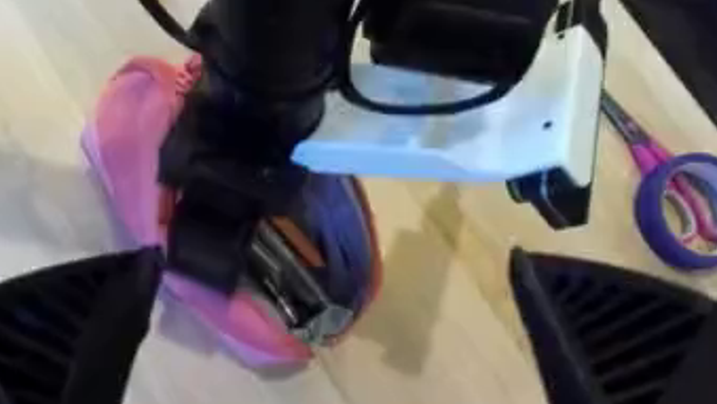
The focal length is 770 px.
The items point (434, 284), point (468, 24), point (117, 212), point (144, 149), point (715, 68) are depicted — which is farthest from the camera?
point (715, 68)

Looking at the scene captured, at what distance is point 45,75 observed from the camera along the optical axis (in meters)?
0.53

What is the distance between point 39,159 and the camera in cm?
50.3

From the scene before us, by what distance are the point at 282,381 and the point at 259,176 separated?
0.20 m

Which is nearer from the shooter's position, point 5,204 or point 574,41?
point 574,41

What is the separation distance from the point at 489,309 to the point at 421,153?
276 millimetres

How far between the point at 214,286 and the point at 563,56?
194mm

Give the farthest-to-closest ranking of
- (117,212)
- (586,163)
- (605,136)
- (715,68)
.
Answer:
(715,68) > (605,136) > (117,212) > (586,163)

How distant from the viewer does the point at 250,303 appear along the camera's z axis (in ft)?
1.50

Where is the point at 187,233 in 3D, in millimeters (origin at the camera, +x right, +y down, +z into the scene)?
(-82, 15, 367)

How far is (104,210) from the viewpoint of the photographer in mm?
507

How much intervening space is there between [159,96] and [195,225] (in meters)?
0.12

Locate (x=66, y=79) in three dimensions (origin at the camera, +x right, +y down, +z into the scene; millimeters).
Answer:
(-203, -85, 529)

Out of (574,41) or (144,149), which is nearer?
(574,41)

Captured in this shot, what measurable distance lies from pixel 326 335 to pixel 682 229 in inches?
13.63

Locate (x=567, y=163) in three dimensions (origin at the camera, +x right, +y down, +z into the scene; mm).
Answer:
(85, -16, 319)

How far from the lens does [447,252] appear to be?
585 millimetres

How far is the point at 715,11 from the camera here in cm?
218.5

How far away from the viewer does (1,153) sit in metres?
0.50

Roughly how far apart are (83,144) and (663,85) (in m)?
0.52

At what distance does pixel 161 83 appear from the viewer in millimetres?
451

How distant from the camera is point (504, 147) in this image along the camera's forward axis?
13.07 inches

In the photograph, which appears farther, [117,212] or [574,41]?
[117,212]
